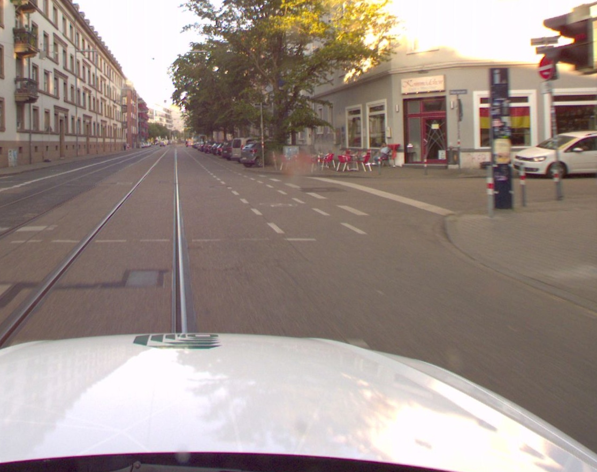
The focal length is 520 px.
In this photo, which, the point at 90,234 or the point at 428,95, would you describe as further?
the point at 428,95

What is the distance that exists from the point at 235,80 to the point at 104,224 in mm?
33843

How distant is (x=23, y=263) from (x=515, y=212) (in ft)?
28.5

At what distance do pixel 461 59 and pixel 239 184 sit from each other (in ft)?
41.2

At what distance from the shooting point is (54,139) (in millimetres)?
40597

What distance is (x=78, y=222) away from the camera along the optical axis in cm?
933

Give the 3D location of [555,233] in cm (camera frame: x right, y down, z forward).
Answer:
(363, -14, 904)

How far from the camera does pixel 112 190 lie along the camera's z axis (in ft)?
51.0

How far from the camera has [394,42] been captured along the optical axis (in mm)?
25571

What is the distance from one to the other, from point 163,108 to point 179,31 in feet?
61.7

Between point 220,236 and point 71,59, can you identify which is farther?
point 71,59

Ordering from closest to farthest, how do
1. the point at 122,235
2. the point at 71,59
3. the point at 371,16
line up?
the point at 122,235 < the point at 371,16 < the point at 71,59

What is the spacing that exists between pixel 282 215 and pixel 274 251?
3.31 m

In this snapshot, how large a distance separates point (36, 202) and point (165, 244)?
7.17m

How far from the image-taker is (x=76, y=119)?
49790mm

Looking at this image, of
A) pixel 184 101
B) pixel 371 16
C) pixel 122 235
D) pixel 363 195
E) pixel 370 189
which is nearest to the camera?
pixel 122 235

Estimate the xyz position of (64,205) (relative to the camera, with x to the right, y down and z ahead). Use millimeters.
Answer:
(-5899, -637, 12270)

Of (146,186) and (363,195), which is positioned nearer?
(363,195)

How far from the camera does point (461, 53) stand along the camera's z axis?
24150 millimetres

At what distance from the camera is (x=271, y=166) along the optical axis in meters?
28.6

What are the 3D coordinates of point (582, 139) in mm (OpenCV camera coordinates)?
(9875, -3631, 21615)

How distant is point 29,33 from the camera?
2966cm

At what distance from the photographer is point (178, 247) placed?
24.7 feet
